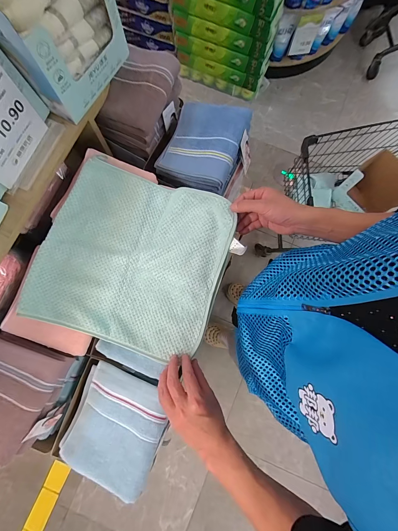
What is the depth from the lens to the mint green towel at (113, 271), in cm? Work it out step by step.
Opposite edges: (47, 233), (217, 291)
Actual span across the line of sight ≈ 35.3 cm
Apparent span = √((217 - 47)² + (291 - 233)²) = 180 px
Focal length ≈ 240 px
Depth = focal length × actual span / apparent span = 240 × 35.3 / 180 = 47.1 cm
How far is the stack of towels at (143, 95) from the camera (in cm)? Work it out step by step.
Opposite edges: (167, 52), (124, 148)
Actual span across the line of sight ≈ 25.1 cm
Apparent span = √((167 - 124)² + (148 - 52)²) = 105 px
Depth = focal length × actual span / apparent span = 240 × 25.1 / 105 = 57.4 cm
